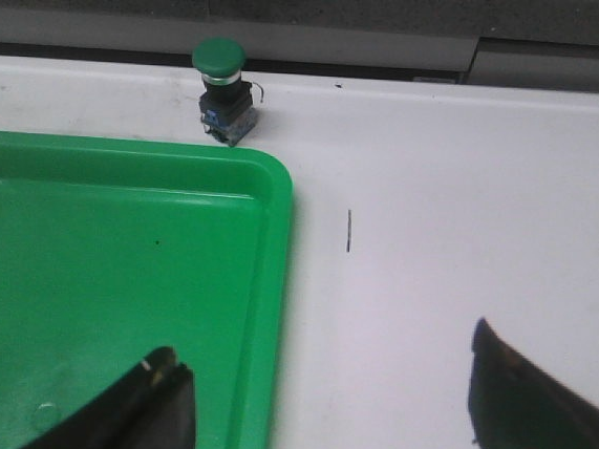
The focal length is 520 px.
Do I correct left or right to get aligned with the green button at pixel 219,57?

Left

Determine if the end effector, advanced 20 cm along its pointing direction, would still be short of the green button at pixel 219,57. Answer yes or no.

Yes

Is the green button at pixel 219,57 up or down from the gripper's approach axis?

Up

